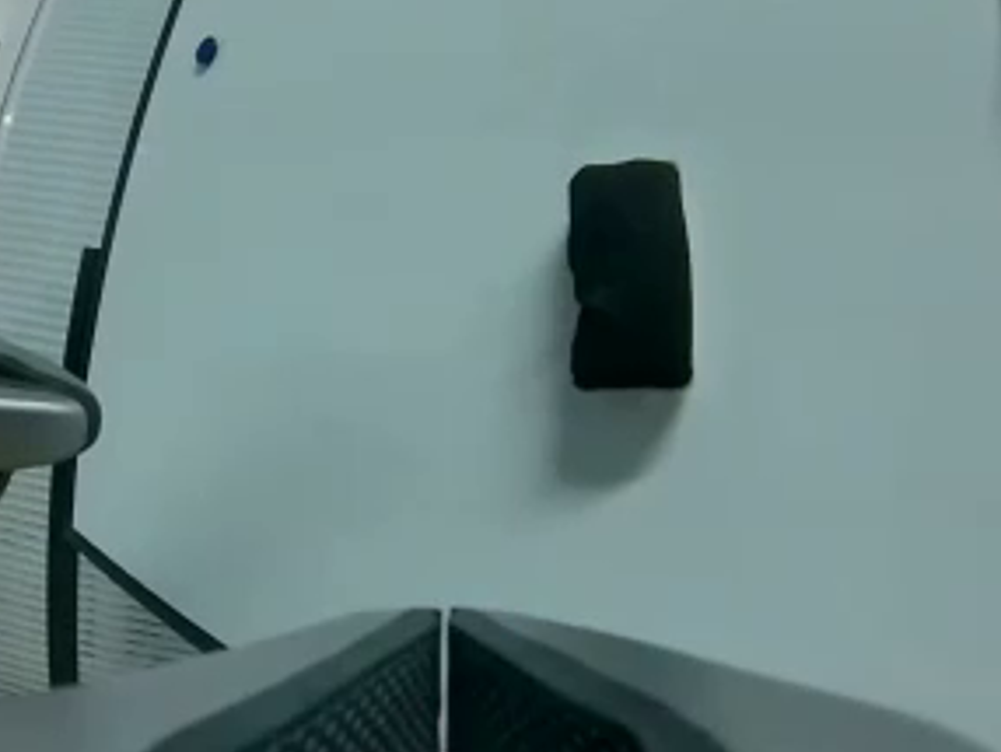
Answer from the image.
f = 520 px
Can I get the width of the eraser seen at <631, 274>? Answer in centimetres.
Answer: 5.4 centimetres
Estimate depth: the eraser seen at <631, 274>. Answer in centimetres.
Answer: 22.5 centimetres
